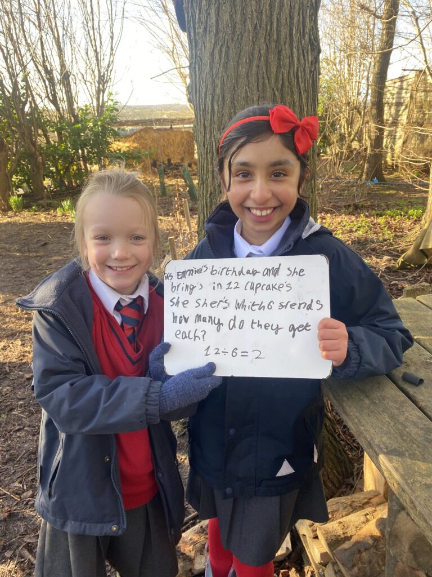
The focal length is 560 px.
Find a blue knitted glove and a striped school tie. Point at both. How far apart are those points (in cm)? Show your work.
Blue knitted glove: pixel (181, 382), depth ≈ 93.7 cm
Striped school tie: pixel (130, 318), depth ≈ 104.3 cm
Difference across the image ≈ 14.1 cm
Depth difference = 104.3 − 93.7 = 10.6 cm
Distance = √(difference across the image² + depth difference²) = √(14.1² + 10.6²) = 17.6 cm
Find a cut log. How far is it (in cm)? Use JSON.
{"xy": [341, 509], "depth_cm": 127.8}
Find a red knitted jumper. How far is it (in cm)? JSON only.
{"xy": [129, 366], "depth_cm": 101.9}
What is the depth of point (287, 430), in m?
1.021
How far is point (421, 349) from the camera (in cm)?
111.9
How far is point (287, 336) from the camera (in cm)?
92.9
